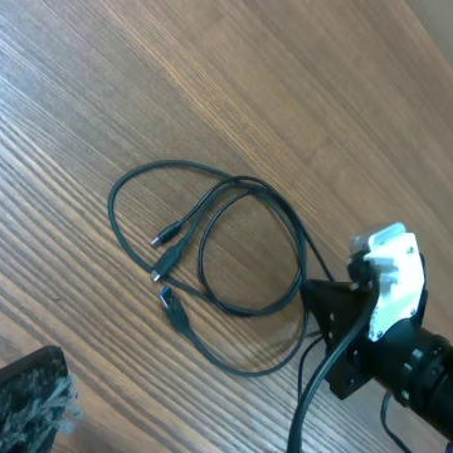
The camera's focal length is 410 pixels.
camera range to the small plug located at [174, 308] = 33.4cm
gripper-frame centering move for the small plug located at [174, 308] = 7.7cm left and 13.5cm down
